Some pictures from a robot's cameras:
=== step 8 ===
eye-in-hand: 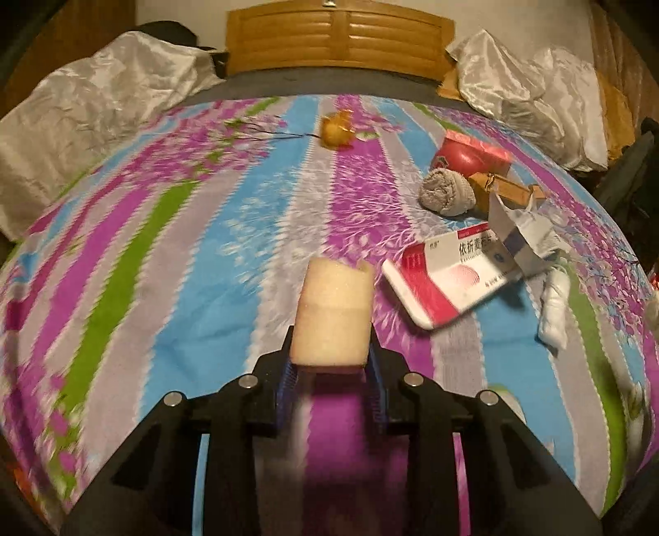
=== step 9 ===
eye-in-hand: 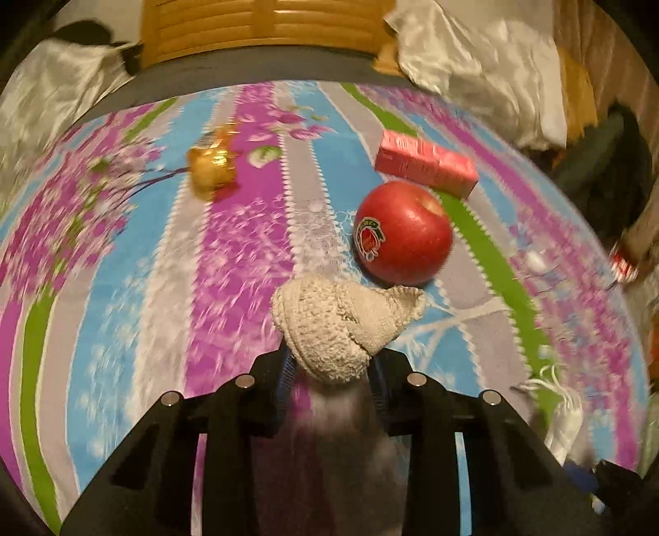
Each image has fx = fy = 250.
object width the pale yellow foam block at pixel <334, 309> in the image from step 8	3.2 cm
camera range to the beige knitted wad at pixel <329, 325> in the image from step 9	8.7 cm
